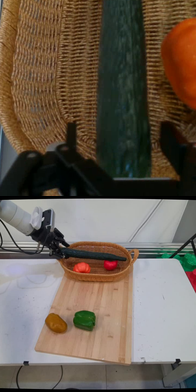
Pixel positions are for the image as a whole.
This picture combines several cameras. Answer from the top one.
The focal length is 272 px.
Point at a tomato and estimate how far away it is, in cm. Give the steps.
Pixel: (192, 65)
Edges: (186, 19), (186, 104)
Apparent size = 104 - 19 = 85 px
Real size ≈ 7.5 cm
Distance from the camera = focal length * real size / apparent size = 272 * 7.5 / 85 = 24.0 cm
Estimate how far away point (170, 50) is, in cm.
24.1
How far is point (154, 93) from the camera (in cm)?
30.3
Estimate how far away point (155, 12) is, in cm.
32.4
